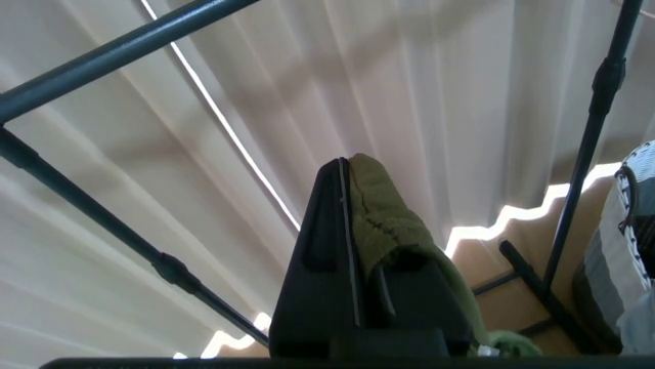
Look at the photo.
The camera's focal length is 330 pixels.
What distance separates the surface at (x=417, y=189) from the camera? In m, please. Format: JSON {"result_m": 0.943}
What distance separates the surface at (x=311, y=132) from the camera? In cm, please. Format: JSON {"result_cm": 74.4}
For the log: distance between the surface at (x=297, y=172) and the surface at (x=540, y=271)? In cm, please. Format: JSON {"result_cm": 84.7}
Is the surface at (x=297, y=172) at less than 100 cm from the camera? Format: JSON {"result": true}
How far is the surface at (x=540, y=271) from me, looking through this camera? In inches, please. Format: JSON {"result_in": 41.2}
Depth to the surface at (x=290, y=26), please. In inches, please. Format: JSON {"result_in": 23.0}
